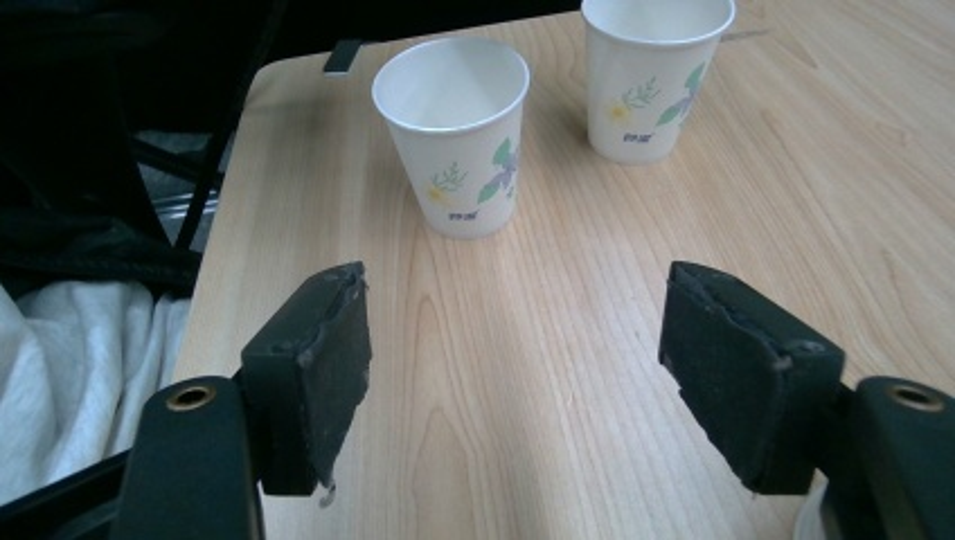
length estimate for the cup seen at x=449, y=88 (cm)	9
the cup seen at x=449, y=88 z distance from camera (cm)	25
